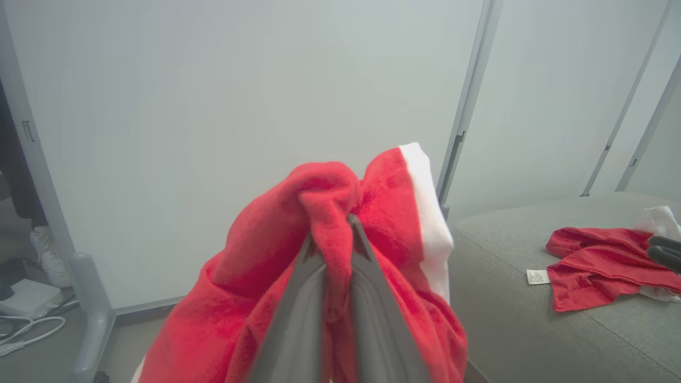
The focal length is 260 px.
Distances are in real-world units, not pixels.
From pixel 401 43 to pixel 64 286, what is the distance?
3.859ft

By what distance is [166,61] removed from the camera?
44.8 centimetres

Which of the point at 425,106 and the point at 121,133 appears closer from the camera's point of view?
the point at 121,133

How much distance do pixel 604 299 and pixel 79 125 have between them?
906mm

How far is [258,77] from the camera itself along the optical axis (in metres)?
0.522

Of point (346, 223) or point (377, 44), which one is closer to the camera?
point (346, 223)

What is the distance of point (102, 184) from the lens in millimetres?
483

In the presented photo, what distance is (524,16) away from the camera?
72.0 centimetres

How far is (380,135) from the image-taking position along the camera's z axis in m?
0.710

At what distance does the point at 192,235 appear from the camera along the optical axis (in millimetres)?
600

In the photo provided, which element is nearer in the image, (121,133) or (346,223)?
(346,223)

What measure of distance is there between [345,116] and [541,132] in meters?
0.858

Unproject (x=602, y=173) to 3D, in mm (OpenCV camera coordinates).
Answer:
(1372, -157, 1291)

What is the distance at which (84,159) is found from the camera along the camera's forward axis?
45.3cm

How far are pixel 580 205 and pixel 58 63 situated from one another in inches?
48.73

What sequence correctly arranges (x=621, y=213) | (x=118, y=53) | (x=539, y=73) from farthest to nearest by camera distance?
(x=539, y=73) → (x=621, y=213) → (x=118, y=53)

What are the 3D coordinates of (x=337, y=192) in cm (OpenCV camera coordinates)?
(-0.1, -0.4, 8.5)

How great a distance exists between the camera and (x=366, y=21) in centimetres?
56.5

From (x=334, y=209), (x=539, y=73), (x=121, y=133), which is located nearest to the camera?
(x=334, y=209)

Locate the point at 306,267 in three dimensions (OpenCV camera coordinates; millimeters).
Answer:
(-10, 18, 73)

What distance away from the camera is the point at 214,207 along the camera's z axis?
59.4 cm

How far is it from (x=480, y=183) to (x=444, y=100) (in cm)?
39.9

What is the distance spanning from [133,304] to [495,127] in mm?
1193
